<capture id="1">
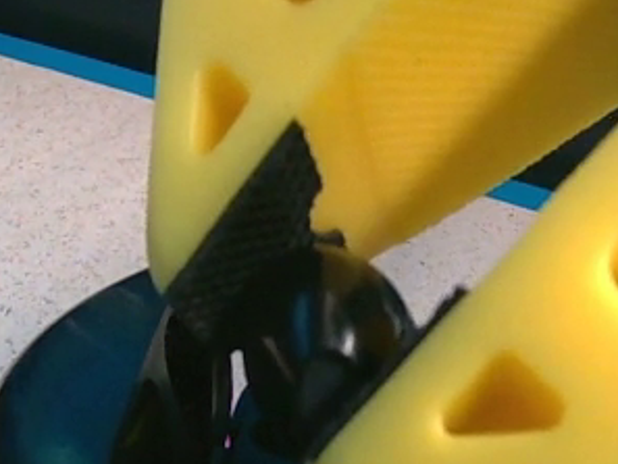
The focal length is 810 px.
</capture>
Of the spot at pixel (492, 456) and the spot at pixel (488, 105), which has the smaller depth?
spot at pixel (492, 456)

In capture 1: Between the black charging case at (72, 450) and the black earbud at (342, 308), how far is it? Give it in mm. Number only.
22

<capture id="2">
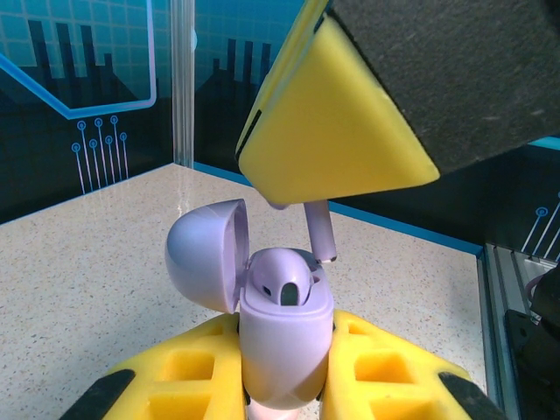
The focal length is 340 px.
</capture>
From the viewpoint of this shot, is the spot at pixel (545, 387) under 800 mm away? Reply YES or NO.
YES

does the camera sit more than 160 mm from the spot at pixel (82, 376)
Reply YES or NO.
YES

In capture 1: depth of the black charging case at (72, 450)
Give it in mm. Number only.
56

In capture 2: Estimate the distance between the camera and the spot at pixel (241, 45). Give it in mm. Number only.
741

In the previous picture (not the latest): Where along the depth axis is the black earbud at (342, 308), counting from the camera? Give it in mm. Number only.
54

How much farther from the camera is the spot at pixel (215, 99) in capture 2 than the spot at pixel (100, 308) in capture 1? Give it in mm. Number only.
746

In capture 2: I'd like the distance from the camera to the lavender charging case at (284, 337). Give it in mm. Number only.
63

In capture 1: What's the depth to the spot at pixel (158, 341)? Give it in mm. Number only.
68

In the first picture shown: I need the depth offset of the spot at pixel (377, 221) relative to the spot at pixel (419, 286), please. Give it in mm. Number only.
-467

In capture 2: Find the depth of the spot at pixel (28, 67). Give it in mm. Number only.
536

